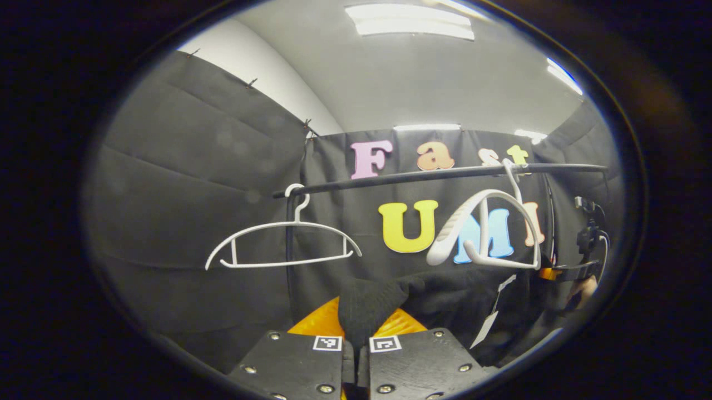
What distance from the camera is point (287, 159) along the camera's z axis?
1.052 metres

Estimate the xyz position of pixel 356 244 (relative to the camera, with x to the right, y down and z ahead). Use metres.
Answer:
(0.009, 0.250, 0.928)

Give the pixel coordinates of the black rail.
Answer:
(423,176)

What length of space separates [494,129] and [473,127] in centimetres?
41.4

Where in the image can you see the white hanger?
(484, 233)

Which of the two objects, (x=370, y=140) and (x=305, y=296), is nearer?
(x=305, y=296)

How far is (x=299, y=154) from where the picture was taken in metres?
1.190

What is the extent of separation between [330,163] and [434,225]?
2.634 feet

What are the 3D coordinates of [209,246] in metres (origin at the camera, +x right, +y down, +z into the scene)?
(-0.562, 0.191, 0.498)

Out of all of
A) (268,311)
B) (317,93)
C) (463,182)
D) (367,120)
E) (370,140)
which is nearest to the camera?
(268,311)

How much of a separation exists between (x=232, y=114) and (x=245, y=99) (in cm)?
19.2

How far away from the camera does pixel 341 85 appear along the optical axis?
1.882m

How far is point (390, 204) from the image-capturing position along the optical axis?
99.2 centimetres

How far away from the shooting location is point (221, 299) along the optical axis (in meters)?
0.457

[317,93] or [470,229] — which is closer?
[470,229]

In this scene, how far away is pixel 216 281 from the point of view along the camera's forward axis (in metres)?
0.476

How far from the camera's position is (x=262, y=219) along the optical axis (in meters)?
0.792

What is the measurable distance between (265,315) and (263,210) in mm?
606

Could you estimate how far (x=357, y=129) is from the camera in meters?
2.851

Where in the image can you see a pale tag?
(484,330)
